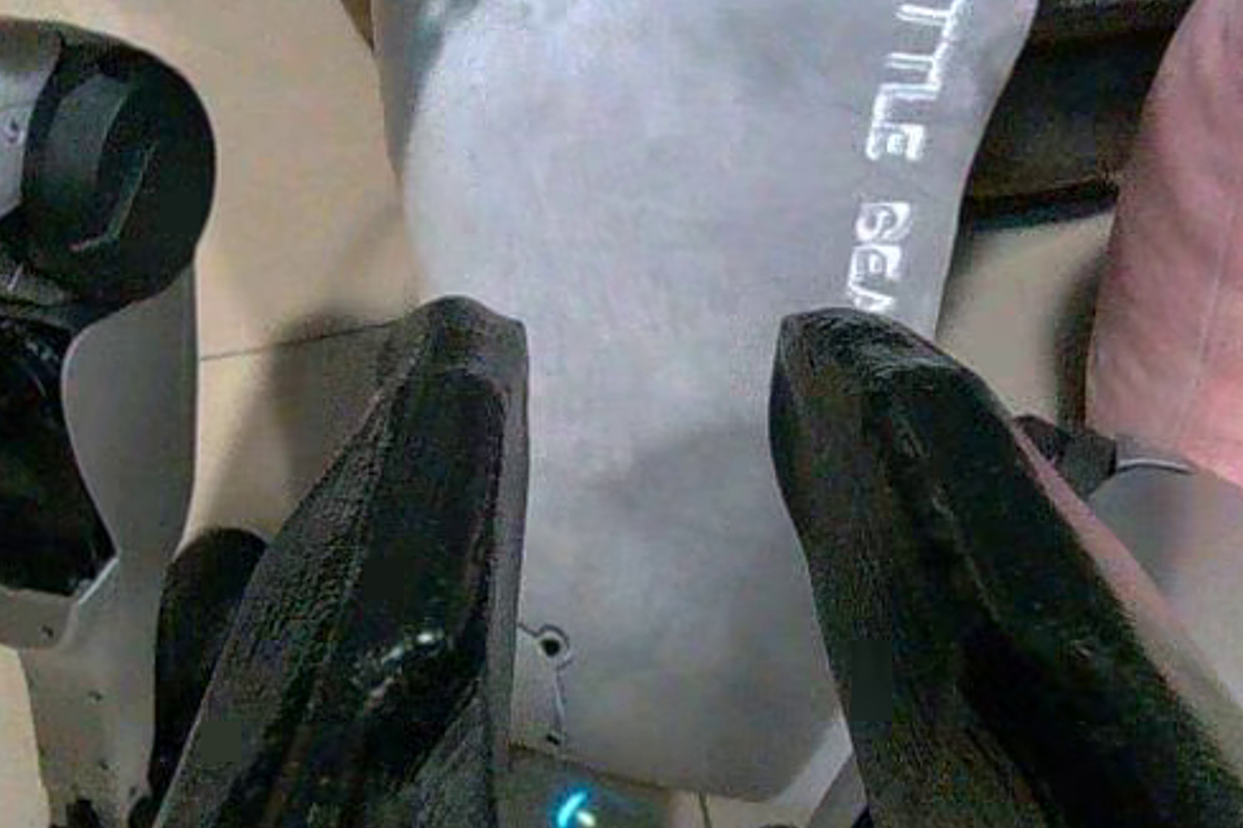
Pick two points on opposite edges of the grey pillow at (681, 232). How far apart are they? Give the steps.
Actual span ≈ 20.8 cm
Endpoints: (392, 149), (937, 307)
Apparent span = √((937 - 392)² + (307 - 149)²) = 567 px
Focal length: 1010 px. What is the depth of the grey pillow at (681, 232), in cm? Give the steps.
Depth = focal length · actual span / apparent span = 1010 · 20.8 / 567 = 37.1 cm
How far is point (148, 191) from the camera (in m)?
0.33
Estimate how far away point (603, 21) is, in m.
0.34
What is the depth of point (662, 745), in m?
0.40
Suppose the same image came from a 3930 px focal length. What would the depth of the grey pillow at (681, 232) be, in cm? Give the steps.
Depth = focal length · actual span / apparent span = 3930 · 20.8 / 567 = 144.2 cm
